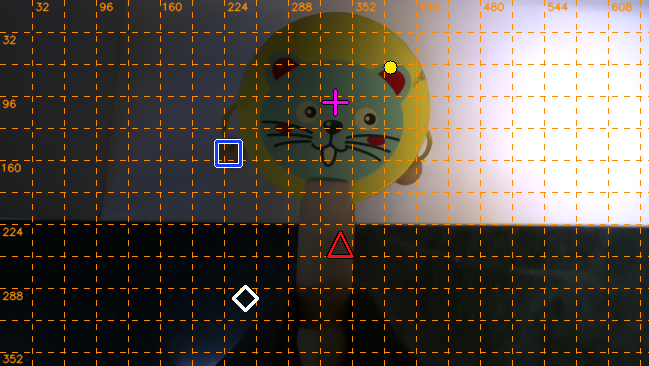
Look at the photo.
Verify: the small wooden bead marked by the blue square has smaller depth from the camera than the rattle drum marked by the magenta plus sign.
no
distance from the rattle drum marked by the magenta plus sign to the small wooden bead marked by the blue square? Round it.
0.10 m
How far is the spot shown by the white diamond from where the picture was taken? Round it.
0.23 m
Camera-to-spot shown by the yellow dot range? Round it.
0.08 m
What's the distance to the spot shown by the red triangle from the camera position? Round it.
0.08 m
